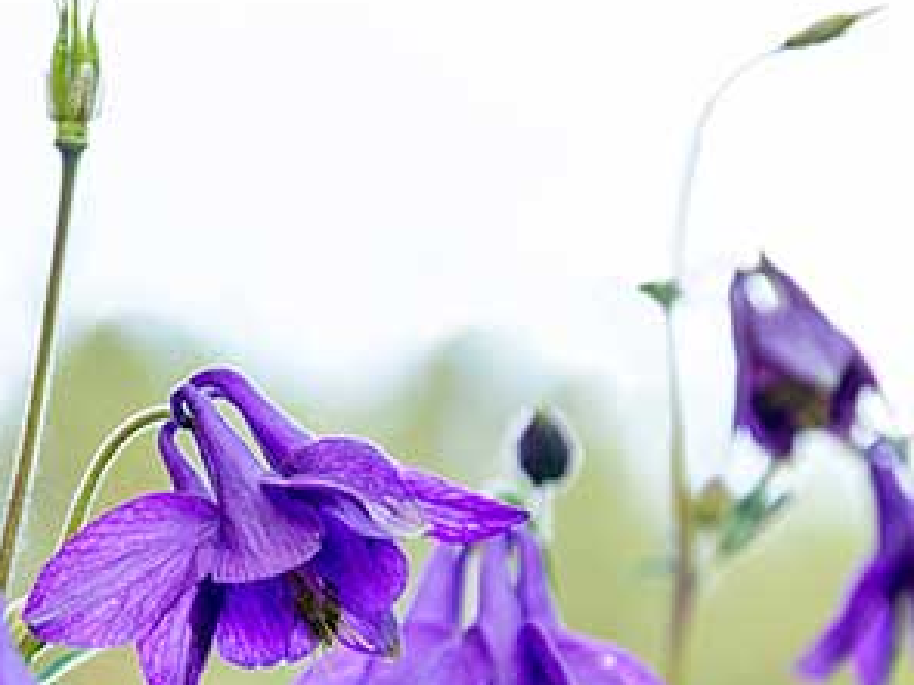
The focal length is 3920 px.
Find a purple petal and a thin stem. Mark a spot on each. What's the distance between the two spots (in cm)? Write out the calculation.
Purple petal: pixel (122, 571), depth ≈ 37.0 cm
Thin stem: pixel (38, 382), depth ≈ 37.6 cm
Difference across the image ≈ 2.0 cm
Depth difference = 37.6 - 37.0 = 0.6 cm
Distance = sqrt(difference across the image^2 + depth difference^2) = sqrt(2.0^2 + 0.6^2) = 2.1 cm
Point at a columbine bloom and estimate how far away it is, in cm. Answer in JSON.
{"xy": [249, 550], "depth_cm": 37.9}
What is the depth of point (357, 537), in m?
0.383
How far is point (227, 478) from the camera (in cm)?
38.2
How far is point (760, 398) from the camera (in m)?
0.428
